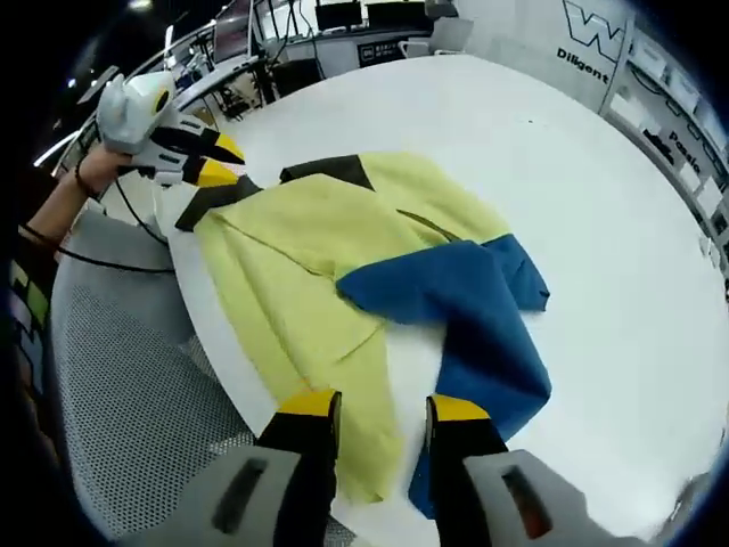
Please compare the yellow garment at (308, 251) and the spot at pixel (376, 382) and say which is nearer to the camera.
the spot at pixel (376, 382)
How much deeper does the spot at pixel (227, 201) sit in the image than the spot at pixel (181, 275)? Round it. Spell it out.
four centimetres
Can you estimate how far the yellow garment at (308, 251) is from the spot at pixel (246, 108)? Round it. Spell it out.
three hundred eighty-seven centimetres
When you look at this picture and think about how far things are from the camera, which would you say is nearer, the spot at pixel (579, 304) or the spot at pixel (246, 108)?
the spot at pixel (579, 304)
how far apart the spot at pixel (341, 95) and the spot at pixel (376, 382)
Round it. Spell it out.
fifty-one centimetres
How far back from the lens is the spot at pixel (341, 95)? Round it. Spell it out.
thirty-seven centimetres
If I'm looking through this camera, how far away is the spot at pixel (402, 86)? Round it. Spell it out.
thirty-eight centimetres
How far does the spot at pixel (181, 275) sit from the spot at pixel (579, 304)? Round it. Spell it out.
forty-two centimetres
